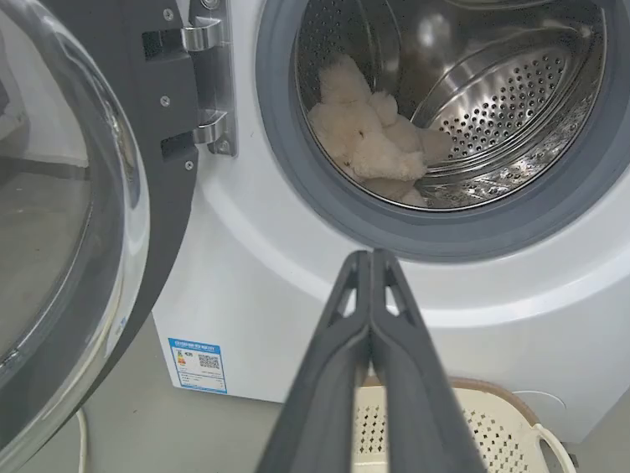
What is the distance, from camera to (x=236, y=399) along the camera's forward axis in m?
0.64

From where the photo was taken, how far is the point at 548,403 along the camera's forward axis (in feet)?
1.63

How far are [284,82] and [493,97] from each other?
46.7 centimetres

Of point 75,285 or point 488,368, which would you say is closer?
point 75,285

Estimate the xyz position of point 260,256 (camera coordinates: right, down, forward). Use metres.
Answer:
(-0.057, 0.021, 0.450)

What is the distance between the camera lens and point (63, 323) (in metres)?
0.29

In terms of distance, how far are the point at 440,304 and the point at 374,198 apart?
0.15 m

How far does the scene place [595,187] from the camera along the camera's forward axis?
341 mm

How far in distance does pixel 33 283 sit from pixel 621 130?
18.17 inches

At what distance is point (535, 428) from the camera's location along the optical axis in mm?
440

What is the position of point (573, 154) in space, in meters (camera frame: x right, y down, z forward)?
(0.253, -0.082, 0.369)

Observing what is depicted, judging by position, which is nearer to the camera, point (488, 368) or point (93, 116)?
point (93, 116)

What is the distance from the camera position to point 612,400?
47.1 centimetres

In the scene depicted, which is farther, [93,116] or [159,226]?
[159,226]

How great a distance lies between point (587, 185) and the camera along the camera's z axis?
0.34 m

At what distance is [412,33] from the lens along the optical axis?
0.63m

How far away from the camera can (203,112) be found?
0.37 metres

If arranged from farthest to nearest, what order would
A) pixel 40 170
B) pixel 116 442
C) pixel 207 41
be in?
pixel 116 442 → pixel 207 41 → pixel 40 170

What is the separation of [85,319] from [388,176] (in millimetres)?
371

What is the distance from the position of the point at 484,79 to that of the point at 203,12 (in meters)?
0.49

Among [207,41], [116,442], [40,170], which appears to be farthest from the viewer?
[116,442]

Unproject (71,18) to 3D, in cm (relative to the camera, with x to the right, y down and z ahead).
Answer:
(-13.3, -12.0, 24.2)

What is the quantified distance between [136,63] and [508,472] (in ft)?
1.89
